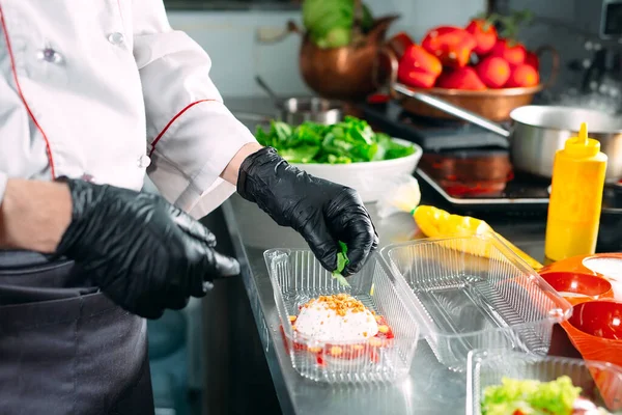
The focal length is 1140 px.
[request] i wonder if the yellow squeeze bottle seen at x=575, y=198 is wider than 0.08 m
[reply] No.
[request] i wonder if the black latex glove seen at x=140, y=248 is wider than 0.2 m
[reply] No.
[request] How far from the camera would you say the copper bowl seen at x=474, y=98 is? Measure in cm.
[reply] Approx. 185.5 cm.
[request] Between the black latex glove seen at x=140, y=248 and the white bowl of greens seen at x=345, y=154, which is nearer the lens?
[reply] The black latex glove.
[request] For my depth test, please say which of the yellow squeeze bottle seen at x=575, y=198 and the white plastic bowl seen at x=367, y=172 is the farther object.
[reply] The white plastic bowl.
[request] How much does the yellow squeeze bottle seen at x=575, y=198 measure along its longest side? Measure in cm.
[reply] Approx. 16.0 cm.
